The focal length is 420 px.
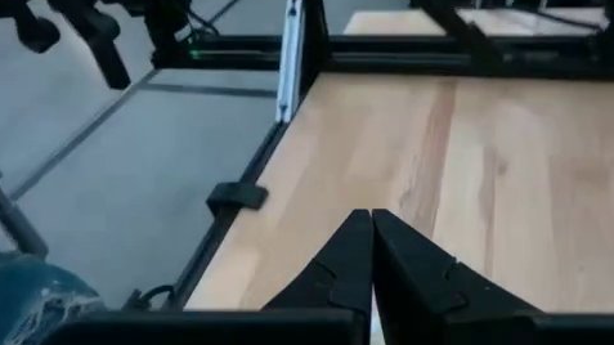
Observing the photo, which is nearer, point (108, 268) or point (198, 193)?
point (108, 268)

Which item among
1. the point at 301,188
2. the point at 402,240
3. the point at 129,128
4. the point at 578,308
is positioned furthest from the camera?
the point at 129,128

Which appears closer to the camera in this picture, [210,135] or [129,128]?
[210,135]

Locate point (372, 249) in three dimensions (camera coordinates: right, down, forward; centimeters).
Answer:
(1.3, 1.5, 8.0)

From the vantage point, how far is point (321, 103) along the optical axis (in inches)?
20.04

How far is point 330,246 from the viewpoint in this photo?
0.081 meters

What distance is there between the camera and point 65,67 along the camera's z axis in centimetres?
270.4

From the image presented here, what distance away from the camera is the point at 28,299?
637 millimetres

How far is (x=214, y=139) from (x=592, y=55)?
1585 millimetres

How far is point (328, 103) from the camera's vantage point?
1.658 feet

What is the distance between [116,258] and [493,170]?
1395 mm

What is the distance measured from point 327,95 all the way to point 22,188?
1842mm

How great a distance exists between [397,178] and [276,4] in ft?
8.859

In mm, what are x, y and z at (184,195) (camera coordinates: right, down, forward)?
(-467, 85, 1622)

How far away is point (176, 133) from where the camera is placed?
193.7 centimetres

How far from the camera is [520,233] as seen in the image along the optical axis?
32.7cm

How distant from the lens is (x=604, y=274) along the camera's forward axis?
289mm

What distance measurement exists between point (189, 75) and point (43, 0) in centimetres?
192.9

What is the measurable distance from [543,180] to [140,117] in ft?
6.719

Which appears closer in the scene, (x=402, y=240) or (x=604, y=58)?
(x=402, y=240)

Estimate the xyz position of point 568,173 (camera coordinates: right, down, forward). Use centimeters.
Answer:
(23.5, 0.1, 35.8)

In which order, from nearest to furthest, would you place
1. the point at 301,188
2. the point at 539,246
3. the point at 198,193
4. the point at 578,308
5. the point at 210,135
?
the point at 578,308 < the point at 539,246 < the point at 301,188 < the point at 198,193 < the point at 210,135

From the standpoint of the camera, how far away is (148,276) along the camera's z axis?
54.30 inches
